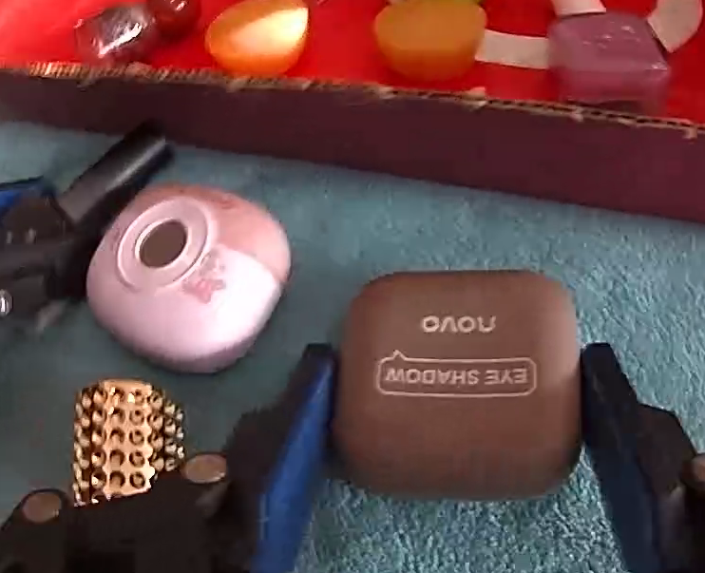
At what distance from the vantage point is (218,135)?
0.561ft

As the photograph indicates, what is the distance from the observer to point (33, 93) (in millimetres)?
184

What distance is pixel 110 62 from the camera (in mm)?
205

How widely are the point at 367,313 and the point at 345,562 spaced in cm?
5.1

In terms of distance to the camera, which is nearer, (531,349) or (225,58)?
(531,349)

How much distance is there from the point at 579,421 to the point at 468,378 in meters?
0.02

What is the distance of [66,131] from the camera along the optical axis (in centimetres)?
21.0

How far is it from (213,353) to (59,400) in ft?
0.17

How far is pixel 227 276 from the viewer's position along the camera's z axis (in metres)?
0.13

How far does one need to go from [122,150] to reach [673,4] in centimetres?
21.9

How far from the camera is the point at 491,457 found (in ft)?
0.33

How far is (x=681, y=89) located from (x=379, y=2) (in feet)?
0.41

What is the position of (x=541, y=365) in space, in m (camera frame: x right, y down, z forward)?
(0.035, 0.015, 0.105)

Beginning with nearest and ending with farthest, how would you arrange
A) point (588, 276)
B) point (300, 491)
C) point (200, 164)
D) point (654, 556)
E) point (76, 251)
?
1. point (654, 556)
2. point (300, 491)
3. point (588, 276)
4. point (76, 251)
5. point (200, 164)

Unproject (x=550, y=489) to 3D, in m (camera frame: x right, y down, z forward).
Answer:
(0.036, 0.040, 0.102)

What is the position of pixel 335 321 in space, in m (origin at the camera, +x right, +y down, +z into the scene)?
(-0.004, 0.008, 0.140)

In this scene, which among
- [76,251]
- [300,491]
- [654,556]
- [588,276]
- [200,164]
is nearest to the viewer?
[654,556]

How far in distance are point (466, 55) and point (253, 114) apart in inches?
2.80

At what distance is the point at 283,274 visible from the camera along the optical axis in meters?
0.14

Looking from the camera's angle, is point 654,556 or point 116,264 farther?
point 116,264

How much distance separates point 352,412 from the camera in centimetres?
11.0

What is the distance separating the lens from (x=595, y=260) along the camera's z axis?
0.443 ft

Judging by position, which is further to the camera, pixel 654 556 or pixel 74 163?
pixel 74 163
